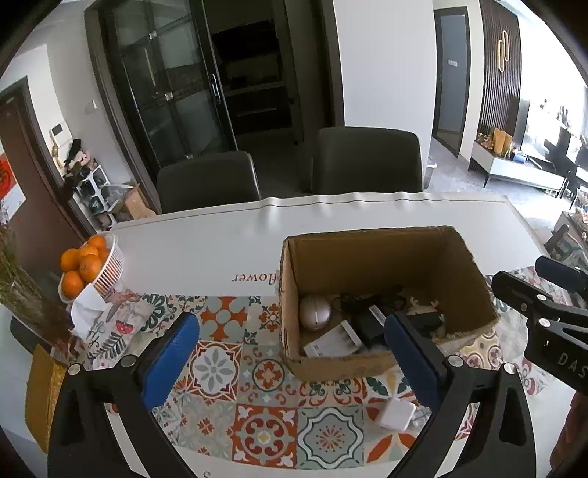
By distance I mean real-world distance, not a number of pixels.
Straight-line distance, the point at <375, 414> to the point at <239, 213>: 54.0 cm.
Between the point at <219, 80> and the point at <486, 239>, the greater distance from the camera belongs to the point at <219, 80>.
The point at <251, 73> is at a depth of 234.6 cm.
